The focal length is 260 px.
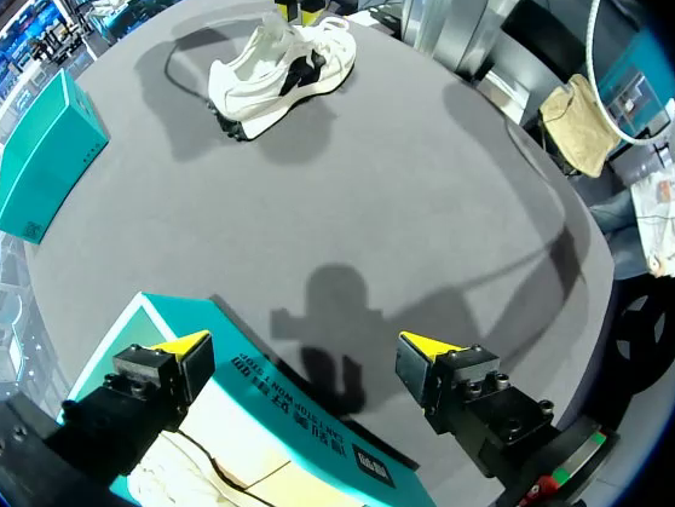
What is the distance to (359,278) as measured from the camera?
0.30 meters

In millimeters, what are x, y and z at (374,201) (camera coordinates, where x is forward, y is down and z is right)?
(326, -67, 48)

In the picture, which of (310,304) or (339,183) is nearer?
(310,304)

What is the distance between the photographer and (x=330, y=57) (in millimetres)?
315

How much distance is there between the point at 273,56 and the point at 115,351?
434 mm

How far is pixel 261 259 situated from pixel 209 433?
24.7 cm

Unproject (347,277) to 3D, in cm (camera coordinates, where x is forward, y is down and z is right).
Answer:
(30.3, 2.9, 1.2)

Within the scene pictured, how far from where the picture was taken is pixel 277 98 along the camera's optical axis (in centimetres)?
30.1

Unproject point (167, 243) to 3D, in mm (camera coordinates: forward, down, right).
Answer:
(294, -12, -231)

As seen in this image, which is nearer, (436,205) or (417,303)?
(417,303)

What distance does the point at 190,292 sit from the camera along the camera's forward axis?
0.28 metres

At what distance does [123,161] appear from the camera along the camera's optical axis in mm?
314

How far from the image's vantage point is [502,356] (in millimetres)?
296

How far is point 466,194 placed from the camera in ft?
1.12

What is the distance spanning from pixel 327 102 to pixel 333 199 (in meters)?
0.17

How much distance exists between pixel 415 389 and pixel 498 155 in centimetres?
43.5

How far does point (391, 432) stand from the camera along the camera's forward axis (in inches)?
10.48

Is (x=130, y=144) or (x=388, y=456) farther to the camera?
(x=130, y=144)

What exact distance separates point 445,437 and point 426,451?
0.109 ft

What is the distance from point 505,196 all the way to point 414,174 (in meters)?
0.17

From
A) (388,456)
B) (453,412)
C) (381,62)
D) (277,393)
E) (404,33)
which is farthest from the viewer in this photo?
(404,33)

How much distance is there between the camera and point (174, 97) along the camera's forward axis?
0.35 meters

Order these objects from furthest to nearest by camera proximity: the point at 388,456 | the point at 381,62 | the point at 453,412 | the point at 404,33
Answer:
the point at 404,33 → the point at 381,62 → the point at 388,456 → the point at 453,412
